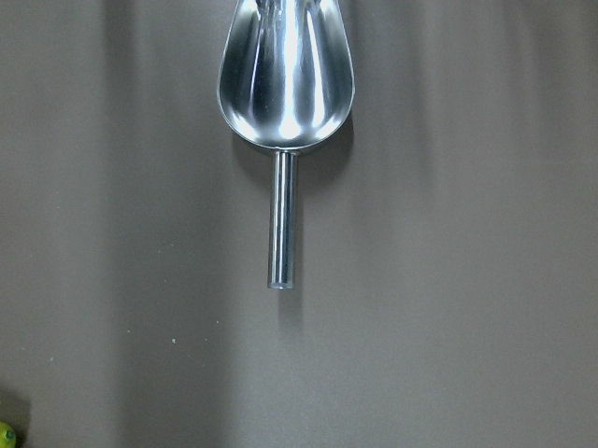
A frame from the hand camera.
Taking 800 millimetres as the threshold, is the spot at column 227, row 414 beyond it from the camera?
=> nope
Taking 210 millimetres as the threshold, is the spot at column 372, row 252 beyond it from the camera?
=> yep
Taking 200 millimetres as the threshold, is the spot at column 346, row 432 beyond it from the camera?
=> yep
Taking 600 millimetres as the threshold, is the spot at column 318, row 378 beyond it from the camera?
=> nope
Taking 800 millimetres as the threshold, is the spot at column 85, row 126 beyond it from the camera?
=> nope
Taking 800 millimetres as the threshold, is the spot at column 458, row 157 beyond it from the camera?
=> nope
